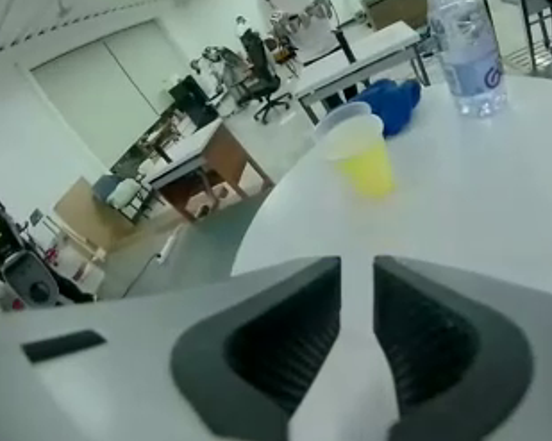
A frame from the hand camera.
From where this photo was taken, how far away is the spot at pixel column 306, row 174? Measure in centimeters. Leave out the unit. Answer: 41.4
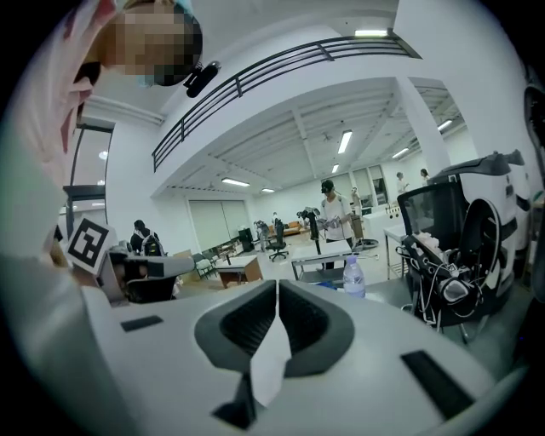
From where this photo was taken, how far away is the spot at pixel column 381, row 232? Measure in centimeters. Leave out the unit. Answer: 306.7
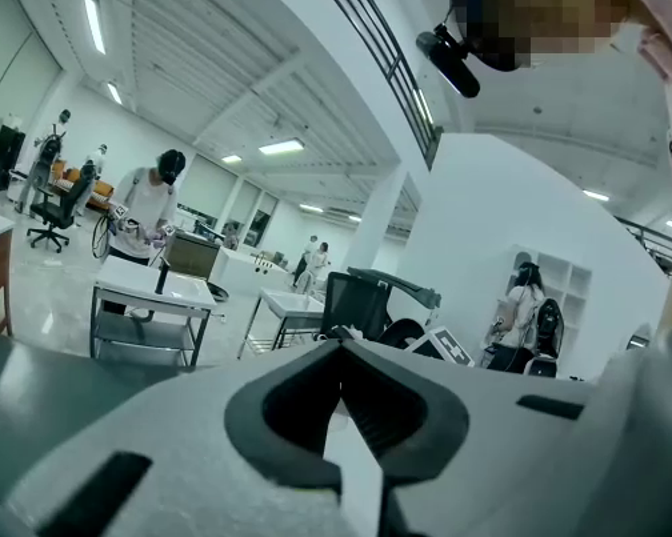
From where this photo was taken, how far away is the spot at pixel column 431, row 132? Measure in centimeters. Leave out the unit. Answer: 274.6
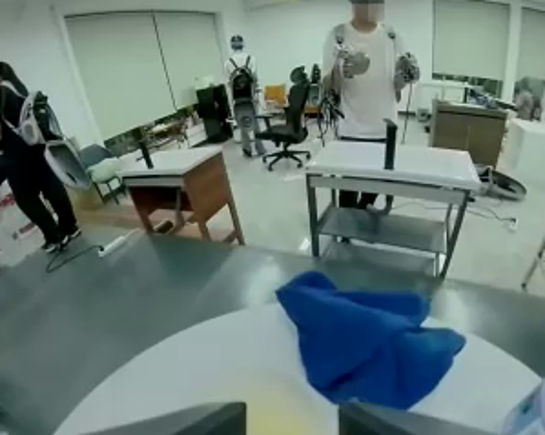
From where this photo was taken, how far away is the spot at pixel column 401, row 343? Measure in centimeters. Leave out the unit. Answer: 16.2
